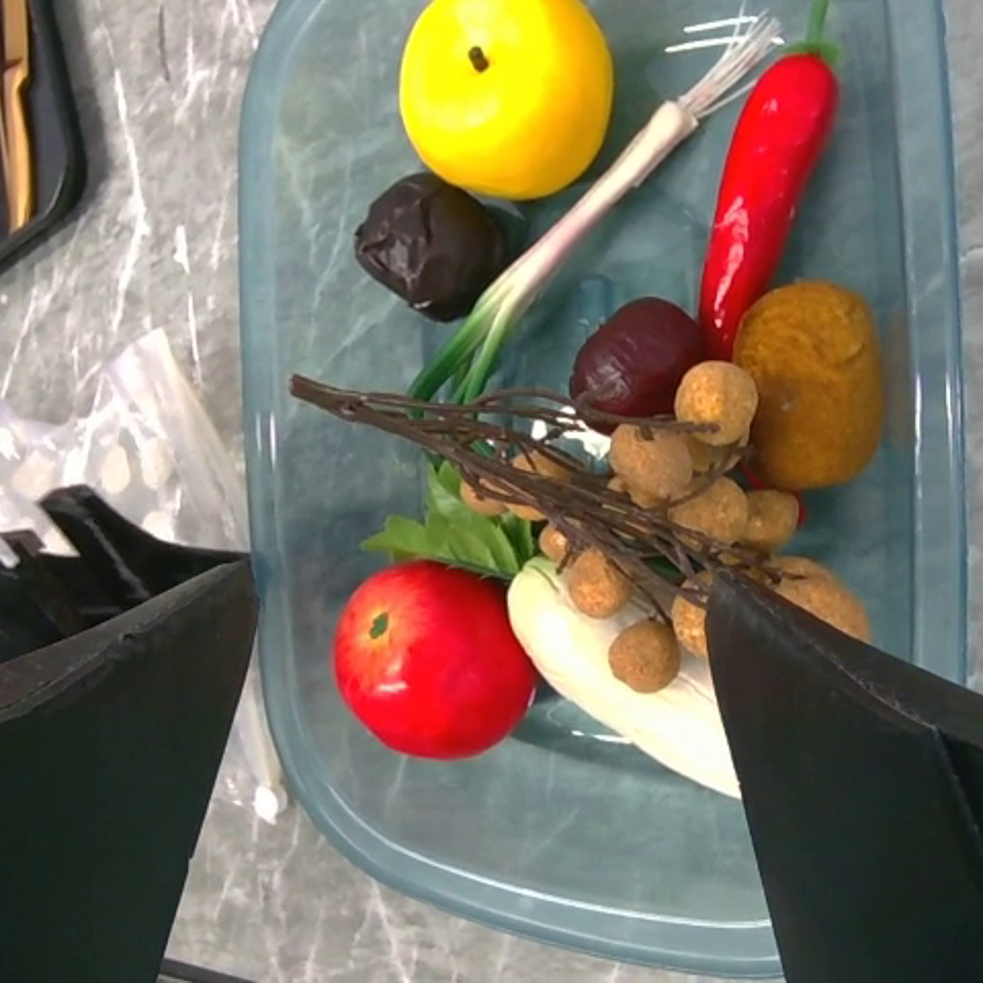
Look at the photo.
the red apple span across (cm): 6.9
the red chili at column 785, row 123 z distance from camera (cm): 26.5
